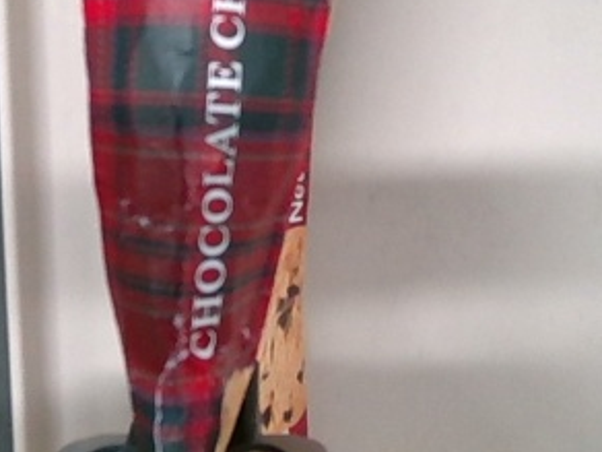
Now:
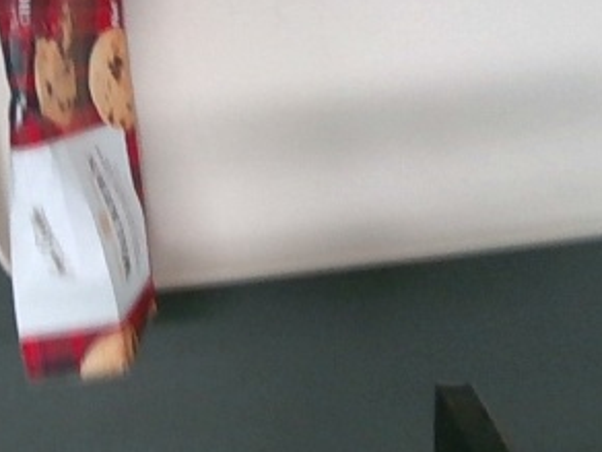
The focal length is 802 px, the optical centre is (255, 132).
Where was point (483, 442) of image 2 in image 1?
on the gripper
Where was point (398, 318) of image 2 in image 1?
out of view
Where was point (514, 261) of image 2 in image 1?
out of view
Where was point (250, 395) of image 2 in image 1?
out of view
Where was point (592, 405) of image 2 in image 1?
out of view
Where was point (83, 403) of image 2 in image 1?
out of view
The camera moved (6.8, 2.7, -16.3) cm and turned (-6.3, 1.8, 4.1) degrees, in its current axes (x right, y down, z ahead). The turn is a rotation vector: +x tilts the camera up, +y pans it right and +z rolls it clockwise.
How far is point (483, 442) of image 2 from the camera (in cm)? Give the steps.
In image 1: it moves with the camera, so can't triangulate
Estimated depth ≈ 12.2 cm
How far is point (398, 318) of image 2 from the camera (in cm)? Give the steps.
In image 1: out of view, so can't triangulate
Estimated depth ≈ 39.6 cm
